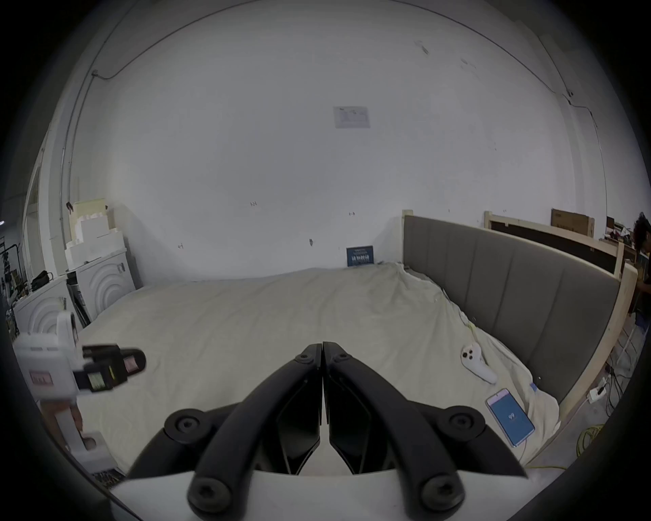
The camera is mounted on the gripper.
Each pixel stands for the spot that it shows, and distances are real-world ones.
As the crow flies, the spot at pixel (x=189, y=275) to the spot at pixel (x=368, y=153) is 1.53 metres.
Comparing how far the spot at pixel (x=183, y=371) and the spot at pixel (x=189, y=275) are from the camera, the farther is the spot at pixel (x=189, y=275).
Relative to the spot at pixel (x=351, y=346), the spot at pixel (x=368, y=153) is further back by 0.55 metres.
